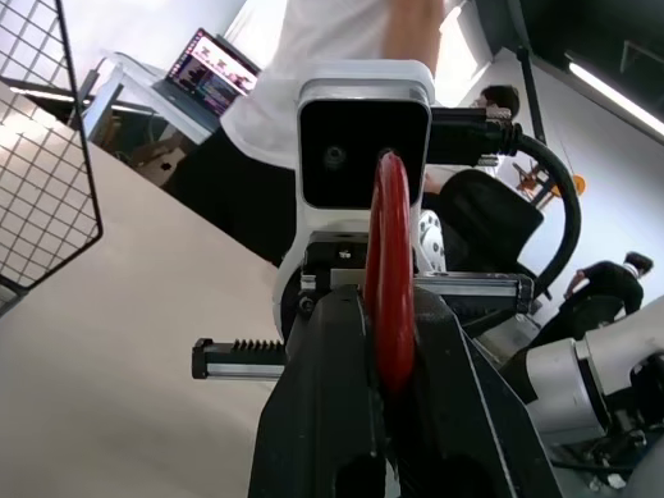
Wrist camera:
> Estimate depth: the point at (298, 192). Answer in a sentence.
In this image, the depth of the point at (298, 192) is roughly 17.9 centimeters.
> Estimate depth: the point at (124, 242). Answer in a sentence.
In this image, the depth of the point at (124, 242) is roughly 48.3 centimeters.
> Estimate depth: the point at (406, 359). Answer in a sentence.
In this image, the depth of the point at (406, 359) is roughly 6.7 centimeters.
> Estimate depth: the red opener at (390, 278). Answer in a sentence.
In this image, the depth of the red opener at (390, 278) is roughly 7.0 centimeters.
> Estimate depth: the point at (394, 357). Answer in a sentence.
In this image, the depth of the point at (394, 357) is roughly 6.7 centimeters.
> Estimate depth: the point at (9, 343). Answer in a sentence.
In this image, the depth of the point at (9, 343) is roughly 29.7 centimeters.
